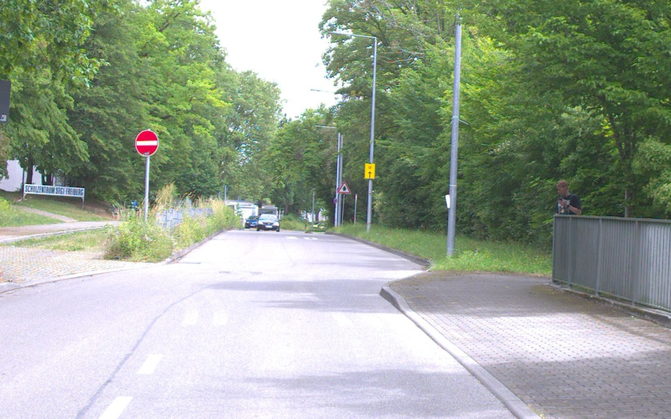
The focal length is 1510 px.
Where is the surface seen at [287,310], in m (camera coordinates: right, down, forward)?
(-0.63, 1.32, 19.75)

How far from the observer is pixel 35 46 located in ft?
63.0

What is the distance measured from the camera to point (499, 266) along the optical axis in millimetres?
28970

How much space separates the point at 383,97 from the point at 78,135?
18.5 m

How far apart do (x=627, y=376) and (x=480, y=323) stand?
17.4ft

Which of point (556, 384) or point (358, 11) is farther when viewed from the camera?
point (358, 11)

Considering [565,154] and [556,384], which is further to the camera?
[565,154]

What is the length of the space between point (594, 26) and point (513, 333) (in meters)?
7.62

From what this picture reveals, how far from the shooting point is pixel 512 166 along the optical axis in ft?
133

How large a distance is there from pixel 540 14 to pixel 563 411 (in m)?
11.2

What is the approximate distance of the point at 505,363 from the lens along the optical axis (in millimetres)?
13663

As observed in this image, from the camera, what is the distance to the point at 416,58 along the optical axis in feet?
213

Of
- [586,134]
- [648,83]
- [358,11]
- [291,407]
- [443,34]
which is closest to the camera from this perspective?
[291,407]

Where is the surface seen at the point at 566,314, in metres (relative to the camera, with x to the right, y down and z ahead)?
(2.91, 1.31, 18.95)

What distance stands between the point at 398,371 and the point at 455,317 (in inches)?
222

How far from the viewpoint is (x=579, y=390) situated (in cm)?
1170

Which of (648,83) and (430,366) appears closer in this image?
(430,366)

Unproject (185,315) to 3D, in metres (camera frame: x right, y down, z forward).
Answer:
(-1.86, 1.30, 18.70)

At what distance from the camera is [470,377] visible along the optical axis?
1267 cm

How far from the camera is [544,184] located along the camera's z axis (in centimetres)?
3458

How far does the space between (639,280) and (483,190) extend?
22.8m

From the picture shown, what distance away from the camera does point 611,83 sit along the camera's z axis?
19.7 metres

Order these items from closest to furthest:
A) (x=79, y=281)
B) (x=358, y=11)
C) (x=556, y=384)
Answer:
(x=556, y=384) → (x=79, y=281) → (x=358, y=11)
